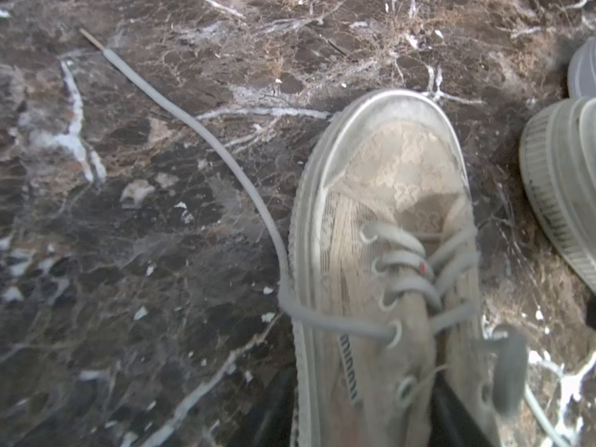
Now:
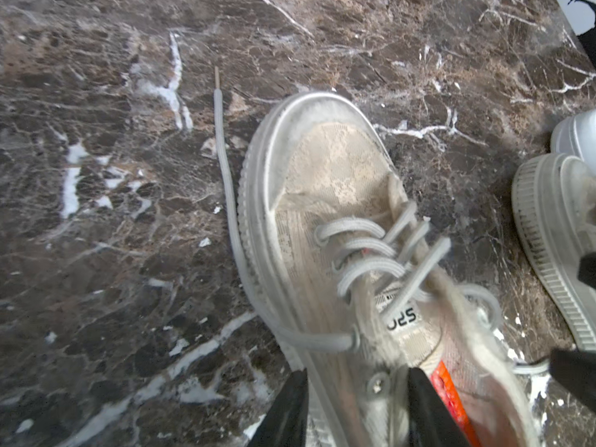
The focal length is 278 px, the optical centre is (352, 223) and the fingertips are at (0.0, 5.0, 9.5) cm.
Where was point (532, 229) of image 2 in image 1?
[549, 201]
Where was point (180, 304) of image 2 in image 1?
[121, 393]
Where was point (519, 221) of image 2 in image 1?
[532, 194]
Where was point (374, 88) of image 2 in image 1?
[331, 66]
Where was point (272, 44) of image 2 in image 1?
[192, 43]
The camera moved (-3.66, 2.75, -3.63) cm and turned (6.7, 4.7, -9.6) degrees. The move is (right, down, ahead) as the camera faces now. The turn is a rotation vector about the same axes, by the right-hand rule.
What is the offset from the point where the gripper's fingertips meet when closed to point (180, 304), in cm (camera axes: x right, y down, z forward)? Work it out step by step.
Match in image 1: (121, 393)
Lens distortion: small
Without the rotation = (121, 393) rotated by (-6.7, -4.7, 9.6) degrees = (25, 407)
Parallax in x = 25 - 180 = -155 px
Pixels from centre = 25 - 352 = -327 px
Depth = (focal length * move right - pixels from centre * move ahead) / parallax = (278 * (-3.66) - (-327) * (-3.63)) / (-155) = (-1017.48 - 1187.01) / (-155) = -2204.49 / (-155) = 14.2 cm
Right of the camera: about -8.7 cm
Down from the camera: about 3.9 cm
From the fingertips = (right, down, depth) - fingertips = (-8.7, 3.9, 14.2) - (0.0, 5.0, 9.5) = (-8.7, -1.1, 4.7) cm
Between the fingers? no
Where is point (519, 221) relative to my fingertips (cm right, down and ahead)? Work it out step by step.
Match in image 1: (532, 194)
Lens distortion: small
Without the rotation = (532, 194) rotated by (-6.7, -4.7, 9.6) degrees = (501, 254)
Parallax in y = 254 - 221 = 33 px
Pixels from centre = 254 - 223 = 31 px
Depth = (focal length * move down - pixels from centre * move ahead) / parallax = (278 * 2.75 - 31 * (-3.63)) / 33 = (764.5 - (-112.53)) / 33 = 877.03 / 33 = 26.6 cm
Right of the camera = (x - centre x) * depth / focal length = (519 - 352) * 26.6 / 278 = 16.0 cm
Down from the camera = (y - centre y) * depth / focal length = (221 - 223) * 26.6 / 278 = -0.2 cm
From the fingertips = (right, down, depth) - fingertips = (16.0, -0.2, 26.6) - (0.0, 5.0, 9.5) = (16.0, -5.2, 17.1) cm
Between the fingers? no
